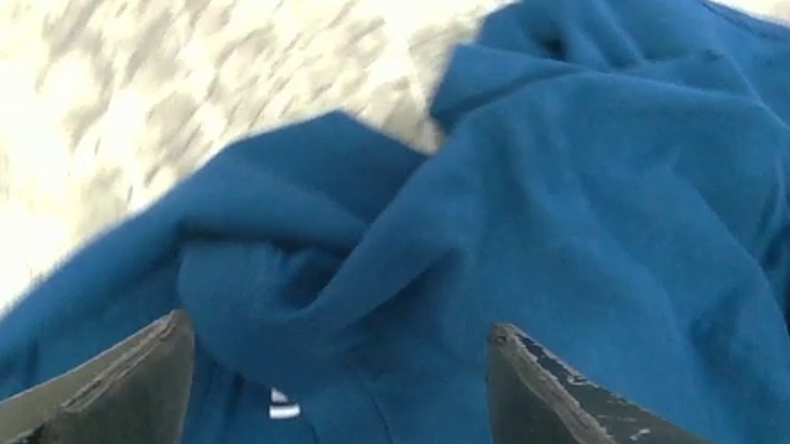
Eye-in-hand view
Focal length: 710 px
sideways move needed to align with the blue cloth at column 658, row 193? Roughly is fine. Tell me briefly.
I'd say 10 cm to the right.
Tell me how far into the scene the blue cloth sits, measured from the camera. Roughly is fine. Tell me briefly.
Approximately 22 cm.
